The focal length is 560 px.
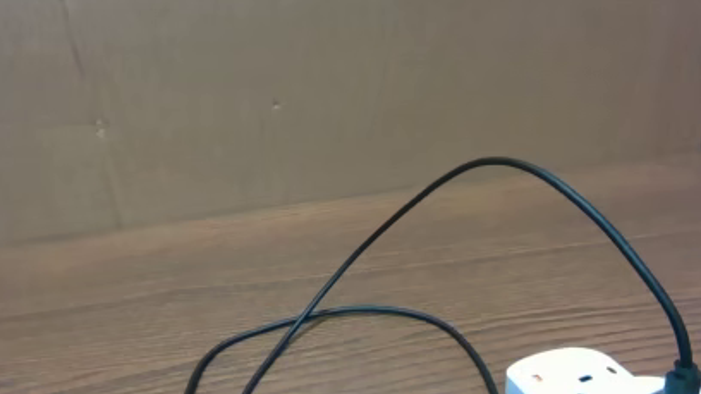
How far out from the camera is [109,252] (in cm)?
56.2

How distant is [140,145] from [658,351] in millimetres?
501

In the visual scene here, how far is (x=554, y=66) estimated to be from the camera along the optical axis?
0.62 m

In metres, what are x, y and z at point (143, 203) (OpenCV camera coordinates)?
(-0.236, 0.008, 0.613)

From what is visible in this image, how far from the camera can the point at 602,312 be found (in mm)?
413

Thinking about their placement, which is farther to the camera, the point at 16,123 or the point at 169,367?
the point at 16,123

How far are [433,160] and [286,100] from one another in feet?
0.58

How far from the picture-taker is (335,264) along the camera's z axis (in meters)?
0.50

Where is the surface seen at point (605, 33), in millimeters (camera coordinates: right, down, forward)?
(259, -167, 615)

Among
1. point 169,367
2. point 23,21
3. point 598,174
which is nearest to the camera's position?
point 169,367

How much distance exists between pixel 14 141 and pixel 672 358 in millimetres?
620

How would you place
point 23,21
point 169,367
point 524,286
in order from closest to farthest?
point 169,367
point 524,286
point 23,21

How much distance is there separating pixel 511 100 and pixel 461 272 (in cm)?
23.9

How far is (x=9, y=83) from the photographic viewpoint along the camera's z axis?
54.7 centimetres

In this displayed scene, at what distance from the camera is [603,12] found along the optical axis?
607mm

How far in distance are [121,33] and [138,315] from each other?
28.8 cm

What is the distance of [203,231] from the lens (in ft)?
1.93

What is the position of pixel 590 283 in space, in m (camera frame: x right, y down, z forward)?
(0.182, 0.067, 0.448)

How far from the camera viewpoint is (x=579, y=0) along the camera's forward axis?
1.967ft

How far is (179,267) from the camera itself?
0.52 meters

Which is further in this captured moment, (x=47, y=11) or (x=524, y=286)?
(x=47, y=11)

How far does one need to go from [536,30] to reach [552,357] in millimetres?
382

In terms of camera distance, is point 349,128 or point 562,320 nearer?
point 562,320
